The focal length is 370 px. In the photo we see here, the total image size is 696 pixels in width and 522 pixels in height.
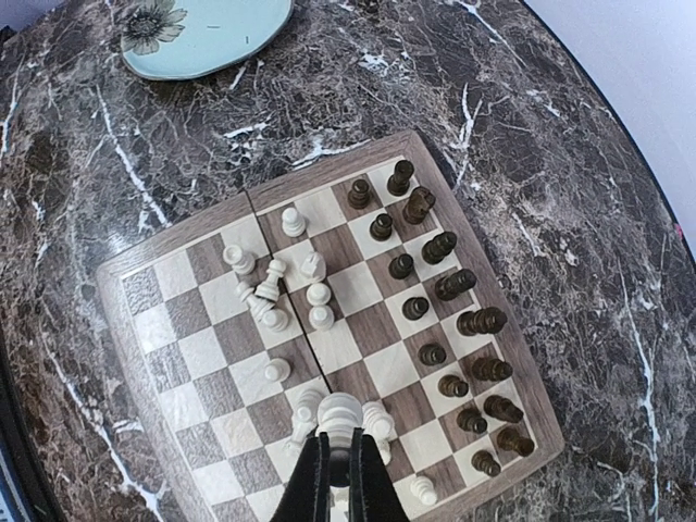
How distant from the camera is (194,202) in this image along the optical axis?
0.976 feet

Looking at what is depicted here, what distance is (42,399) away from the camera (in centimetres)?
25.6

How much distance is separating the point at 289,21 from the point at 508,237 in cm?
31.4

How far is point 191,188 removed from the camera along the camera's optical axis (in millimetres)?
300

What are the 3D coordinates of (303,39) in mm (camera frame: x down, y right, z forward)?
(-229, -35, 338)

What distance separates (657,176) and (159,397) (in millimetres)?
538

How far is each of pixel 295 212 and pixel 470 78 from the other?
238 millimetres

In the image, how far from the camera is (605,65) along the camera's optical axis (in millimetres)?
326

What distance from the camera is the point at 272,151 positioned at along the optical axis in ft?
1.010

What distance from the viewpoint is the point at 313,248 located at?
0.263 m

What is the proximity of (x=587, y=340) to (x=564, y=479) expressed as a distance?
125mm

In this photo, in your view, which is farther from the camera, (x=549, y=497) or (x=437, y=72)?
(x=437, y=72)

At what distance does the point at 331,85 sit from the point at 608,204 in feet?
0.975

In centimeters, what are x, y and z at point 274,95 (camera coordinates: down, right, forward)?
(-15.5, -5.9, 32.1)

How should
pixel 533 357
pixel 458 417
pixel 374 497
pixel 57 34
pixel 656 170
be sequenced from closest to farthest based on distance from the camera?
pixel 374 497, pixel 458 417, pixel 533 357, pixel 656 170, pixel 57 34

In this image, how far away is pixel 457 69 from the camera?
1.085 ft

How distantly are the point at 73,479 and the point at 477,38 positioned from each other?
0.605 meters

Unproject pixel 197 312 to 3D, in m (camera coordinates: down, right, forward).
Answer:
(0.036, -0.100, 0.252)

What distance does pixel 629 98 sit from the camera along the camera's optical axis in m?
0.318

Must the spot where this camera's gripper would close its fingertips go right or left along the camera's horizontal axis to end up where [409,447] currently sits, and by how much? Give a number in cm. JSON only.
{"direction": "right", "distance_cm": 4.9}

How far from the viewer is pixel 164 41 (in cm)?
33.0

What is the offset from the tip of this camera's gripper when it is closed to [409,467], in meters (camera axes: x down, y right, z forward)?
(0.090, 0.049, 0.135)

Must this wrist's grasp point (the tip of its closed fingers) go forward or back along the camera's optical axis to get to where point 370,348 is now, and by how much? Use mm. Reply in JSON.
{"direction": "forward", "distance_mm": 154}

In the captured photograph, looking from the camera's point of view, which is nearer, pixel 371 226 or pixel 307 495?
pixel 307 495

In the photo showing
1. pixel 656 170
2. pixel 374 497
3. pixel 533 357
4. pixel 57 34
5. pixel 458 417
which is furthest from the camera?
pixel 57 34

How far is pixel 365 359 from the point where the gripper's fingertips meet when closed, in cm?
15.4

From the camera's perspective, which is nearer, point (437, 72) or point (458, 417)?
point (458, 417)
